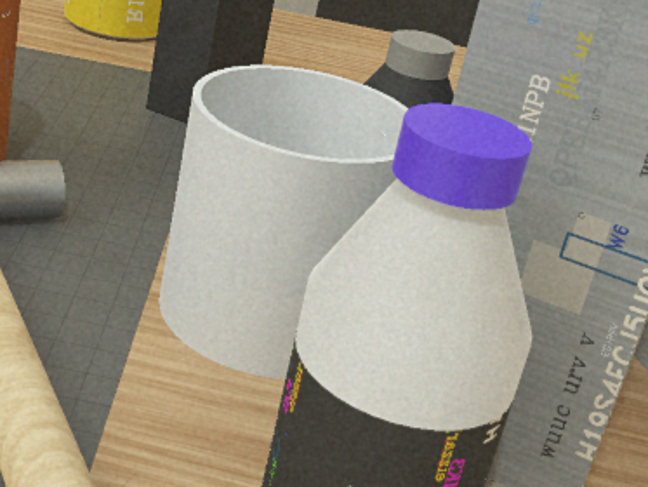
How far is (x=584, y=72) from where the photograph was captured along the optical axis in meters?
0.289

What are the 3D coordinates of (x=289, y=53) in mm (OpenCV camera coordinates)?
(-23, -130, 783)

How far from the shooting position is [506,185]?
268 mm

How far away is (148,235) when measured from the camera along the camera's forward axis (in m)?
0.525

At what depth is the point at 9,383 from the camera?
1.221 ft

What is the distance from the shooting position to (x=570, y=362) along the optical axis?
1.052ft

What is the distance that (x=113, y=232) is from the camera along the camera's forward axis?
1.709 ft

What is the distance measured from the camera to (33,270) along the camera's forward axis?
479 mm

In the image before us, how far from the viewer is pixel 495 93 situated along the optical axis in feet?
0.984
